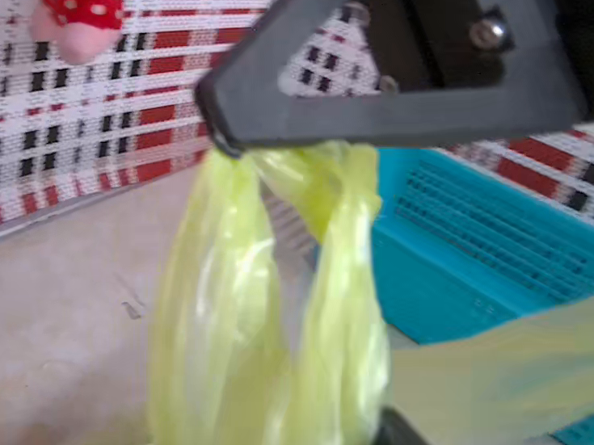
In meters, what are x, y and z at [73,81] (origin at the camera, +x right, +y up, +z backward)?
(-0.250, 0.147, -0.565)

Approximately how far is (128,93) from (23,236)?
8.58 inches

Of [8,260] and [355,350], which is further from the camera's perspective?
[8,260]

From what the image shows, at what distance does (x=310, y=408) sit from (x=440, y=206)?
28.22 inches

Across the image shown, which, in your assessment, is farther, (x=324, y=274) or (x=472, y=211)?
(x=472, y=211)

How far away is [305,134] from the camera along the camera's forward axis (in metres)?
0.118

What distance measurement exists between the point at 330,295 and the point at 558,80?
7.2 centimetres

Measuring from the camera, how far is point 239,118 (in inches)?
4.47

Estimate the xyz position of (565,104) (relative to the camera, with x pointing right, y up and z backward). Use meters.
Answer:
(0.057, 0.026, -0.134)

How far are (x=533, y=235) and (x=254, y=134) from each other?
69.3 cm

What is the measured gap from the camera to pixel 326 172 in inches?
4.83

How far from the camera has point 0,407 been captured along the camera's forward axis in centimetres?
38.6

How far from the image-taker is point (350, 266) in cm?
10.8

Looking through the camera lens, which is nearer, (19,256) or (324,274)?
(324,274)

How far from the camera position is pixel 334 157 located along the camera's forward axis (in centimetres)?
12.4

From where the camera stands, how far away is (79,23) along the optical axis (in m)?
0.400

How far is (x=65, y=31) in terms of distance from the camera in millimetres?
400
